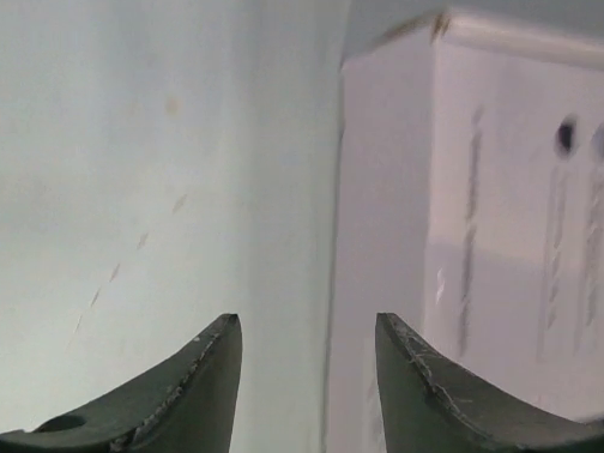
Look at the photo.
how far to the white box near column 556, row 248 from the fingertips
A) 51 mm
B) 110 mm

B

